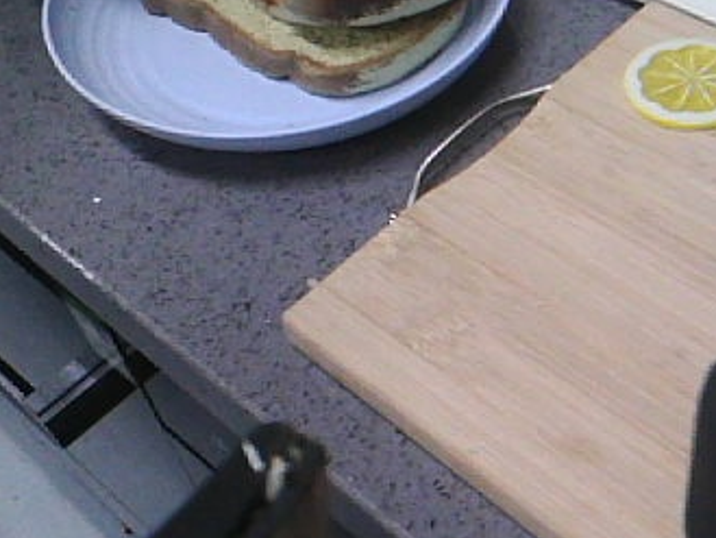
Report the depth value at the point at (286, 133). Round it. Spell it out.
forty-five centimetres
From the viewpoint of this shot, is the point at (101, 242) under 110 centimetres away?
yes
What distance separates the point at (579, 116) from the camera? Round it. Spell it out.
forty-five centimetres
